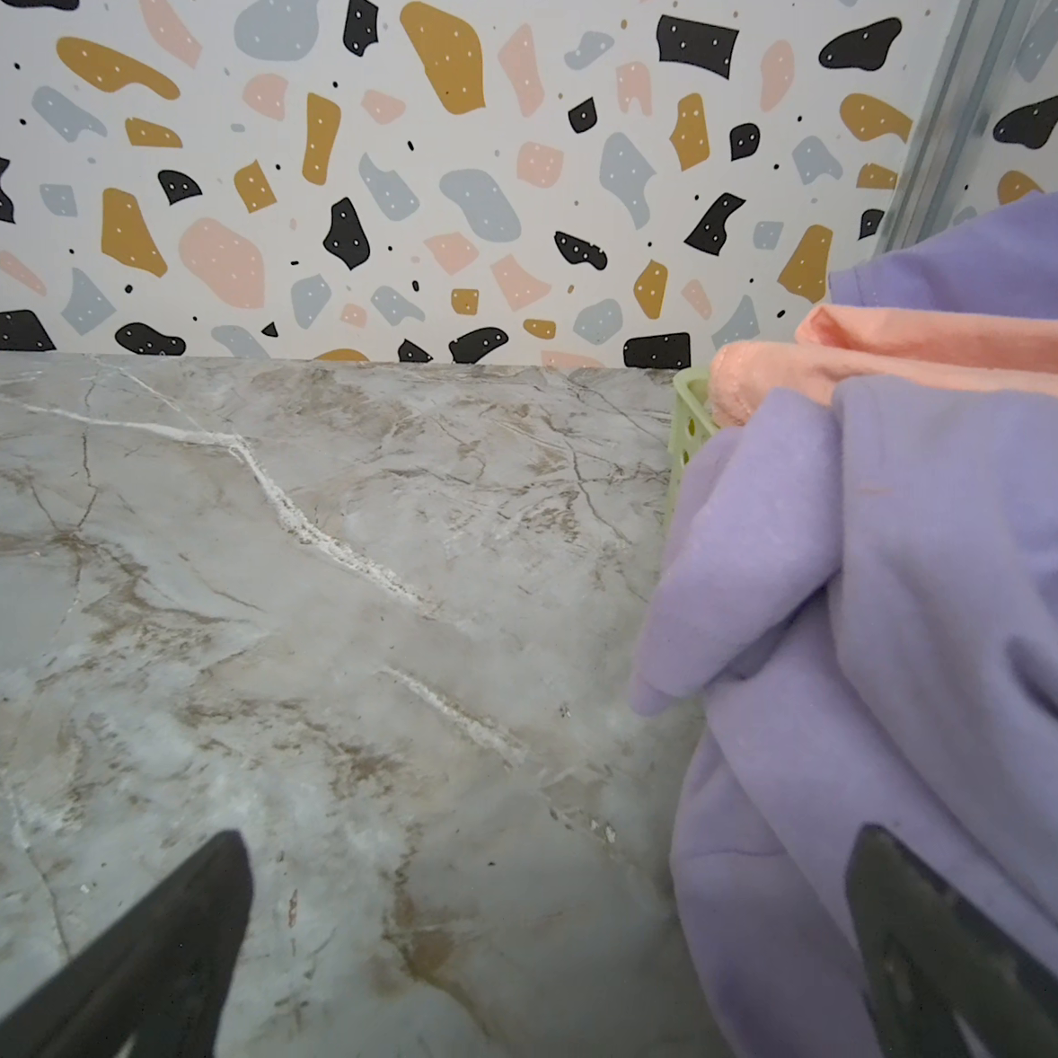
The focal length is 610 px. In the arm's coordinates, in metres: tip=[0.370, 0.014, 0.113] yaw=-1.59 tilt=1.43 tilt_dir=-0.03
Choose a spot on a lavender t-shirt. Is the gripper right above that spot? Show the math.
Lavender t-shirt: at (1009, 634)
Going straight down, the gripper lands: below the picture
Offset right in the picture ≈ 0.070 m
Offset up in the picture ≈ 0.016 m
Picture right, in the arm's axes = (cos(yaw), sin(yaw)) = (cos(-1.59), sin(-1.59)) = (-0.019, -1.000)
Picture up, in the arm's axes = (-sin(yaw), cos(yaw)) = (1.000, -0.019)
Move = offset right × picture right + offset up × picture up = 0.070 × (-0.019, -1.000) + 0.016 × (1.000, -0.019) = (0.015, -0.070) m
Goal = tip + move = (0.370, 0.014) + (0.015, -0.070) = (0.385, -0.056) m
Length of the move = √(0.015² + (-0.070)²) = 0.072 m
Lined up (within 0.02 m)? 0.072 ≥ 0.02, so no
